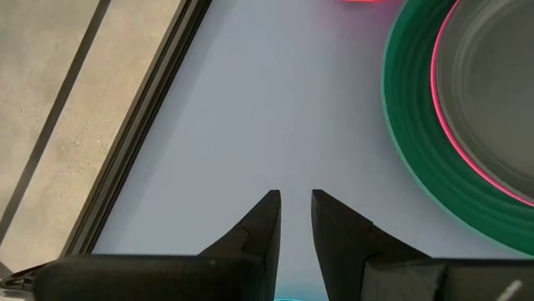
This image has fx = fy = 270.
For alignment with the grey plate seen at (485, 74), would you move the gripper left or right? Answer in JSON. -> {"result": "right"}
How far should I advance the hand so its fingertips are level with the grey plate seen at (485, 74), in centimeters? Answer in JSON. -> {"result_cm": 10.2}
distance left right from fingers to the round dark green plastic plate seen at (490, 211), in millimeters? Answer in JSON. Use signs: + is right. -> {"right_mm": 142}
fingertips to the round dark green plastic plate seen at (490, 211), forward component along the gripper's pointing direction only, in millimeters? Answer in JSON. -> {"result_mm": 64}
